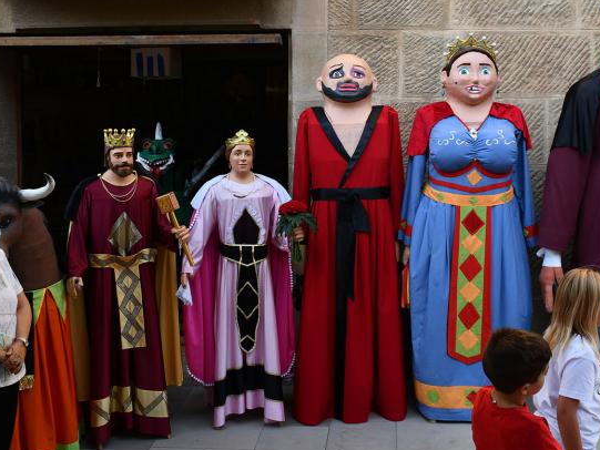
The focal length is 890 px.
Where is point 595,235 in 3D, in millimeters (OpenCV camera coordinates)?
(1645, 59, 4925)

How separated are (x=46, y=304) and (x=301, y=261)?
149 cm

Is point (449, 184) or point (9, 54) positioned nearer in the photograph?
point (449, 184)

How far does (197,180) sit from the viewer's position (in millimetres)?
6796

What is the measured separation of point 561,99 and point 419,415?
7.32ft

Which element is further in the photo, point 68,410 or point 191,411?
point 191,411

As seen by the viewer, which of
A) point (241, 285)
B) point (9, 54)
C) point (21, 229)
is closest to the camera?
point (21, 229)

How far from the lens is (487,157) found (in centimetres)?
504

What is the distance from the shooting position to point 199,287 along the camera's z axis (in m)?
5.28

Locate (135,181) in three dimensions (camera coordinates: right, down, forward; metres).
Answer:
(-0.92, -0.24, 5.01)

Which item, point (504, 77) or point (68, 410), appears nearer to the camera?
point (68, 410)

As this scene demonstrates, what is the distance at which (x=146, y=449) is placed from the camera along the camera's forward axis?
493cm

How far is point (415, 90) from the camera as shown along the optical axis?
19.1 feet

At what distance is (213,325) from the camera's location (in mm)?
5331

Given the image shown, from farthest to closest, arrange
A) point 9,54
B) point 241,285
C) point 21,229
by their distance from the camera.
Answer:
point 9,54 > point 241,285 > point 21,229

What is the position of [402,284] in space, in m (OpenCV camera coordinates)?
(0.61, 0.35, 5.30)

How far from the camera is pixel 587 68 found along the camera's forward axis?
574cm

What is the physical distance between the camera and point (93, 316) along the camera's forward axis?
4.95 meters

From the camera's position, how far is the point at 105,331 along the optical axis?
16.2 ft

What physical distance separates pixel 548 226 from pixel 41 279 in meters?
2.74

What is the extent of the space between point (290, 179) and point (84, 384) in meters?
1.97

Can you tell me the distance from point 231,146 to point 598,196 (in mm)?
2116

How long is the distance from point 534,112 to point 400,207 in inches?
46.8
